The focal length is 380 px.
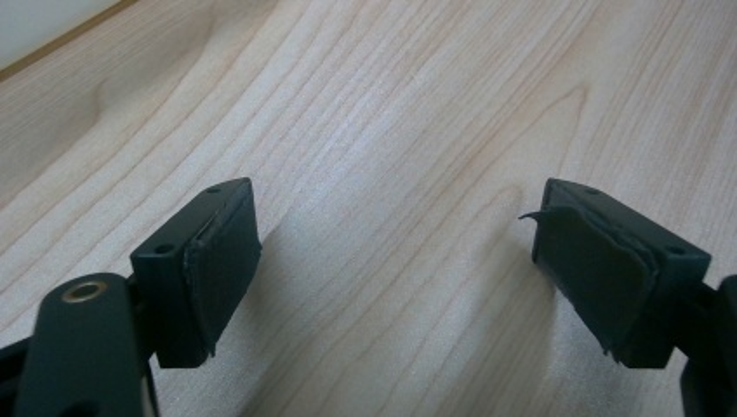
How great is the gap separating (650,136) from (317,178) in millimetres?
106

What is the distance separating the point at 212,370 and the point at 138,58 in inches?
4.39

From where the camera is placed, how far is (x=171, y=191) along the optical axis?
11.1 centimetres

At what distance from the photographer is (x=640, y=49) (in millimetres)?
136

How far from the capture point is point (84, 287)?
60 millimetres

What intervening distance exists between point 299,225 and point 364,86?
0.05 meters

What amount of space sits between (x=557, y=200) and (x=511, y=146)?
37mm

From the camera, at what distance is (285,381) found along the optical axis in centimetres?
8.9

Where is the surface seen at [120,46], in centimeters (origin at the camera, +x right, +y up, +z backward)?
(-9.0, 5.9, -13.6)

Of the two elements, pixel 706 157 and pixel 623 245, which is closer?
pixel 623 245

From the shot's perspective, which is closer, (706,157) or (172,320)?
(172,320)

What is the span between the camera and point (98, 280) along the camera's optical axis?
6.1 cm

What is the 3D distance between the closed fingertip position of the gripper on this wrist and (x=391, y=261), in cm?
1.6

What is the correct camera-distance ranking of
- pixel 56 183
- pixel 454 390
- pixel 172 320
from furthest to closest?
pixel 56 183
pixel 454 390
pixel 172 320

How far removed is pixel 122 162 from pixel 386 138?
8.2 cm

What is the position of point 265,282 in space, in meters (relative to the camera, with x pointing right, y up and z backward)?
(-0.027, -0.019, -0.099)

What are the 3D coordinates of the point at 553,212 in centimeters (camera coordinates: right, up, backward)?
(4.1, -0.1, -8.3)

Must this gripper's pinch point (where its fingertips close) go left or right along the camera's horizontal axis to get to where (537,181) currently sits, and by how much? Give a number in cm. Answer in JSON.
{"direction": "right", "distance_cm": 4.1}

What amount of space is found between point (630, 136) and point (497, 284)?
68 mm

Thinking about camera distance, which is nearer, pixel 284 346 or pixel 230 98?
pixel 284 346

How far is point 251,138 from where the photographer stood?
0.390 ft

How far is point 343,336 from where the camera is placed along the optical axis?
3.68 inches

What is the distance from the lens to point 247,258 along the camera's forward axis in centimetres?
8.6

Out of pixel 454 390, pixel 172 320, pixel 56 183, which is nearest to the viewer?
pixel 172 320

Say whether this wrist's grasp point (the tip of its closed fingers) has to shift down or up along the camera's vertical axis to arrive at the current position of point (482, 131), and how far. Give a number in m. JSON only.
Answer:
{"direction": "up", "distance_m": 0.027}

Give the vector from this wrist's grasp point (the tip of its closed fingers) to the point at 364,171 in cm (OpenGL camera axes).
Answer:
(-1.1, 1.3, -0.2)

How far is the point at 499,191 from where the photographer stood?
0.11 meters
